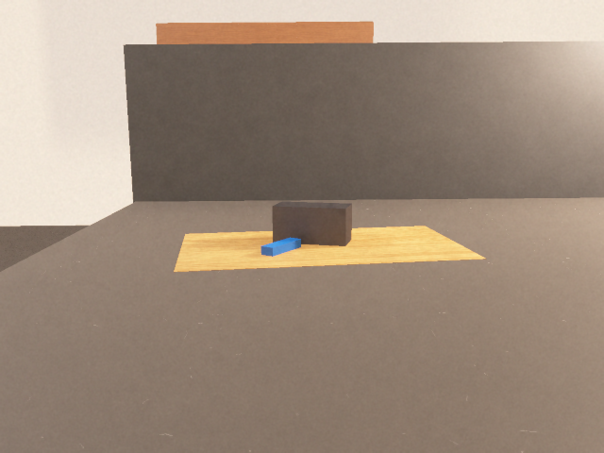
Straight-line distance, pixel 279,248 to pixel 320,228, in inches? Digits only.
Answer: 4
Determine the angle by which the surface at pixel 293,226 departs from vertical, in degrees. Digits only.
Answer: 0
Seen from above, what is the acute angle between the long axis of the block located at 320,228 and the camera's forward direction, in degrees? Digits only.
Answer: 75
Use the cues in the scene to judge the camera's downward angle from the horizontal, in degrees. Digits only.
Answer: 11
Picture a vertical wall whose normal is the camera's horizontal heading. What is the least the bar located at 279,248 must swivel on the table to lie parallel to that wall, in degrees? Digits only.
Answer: 56
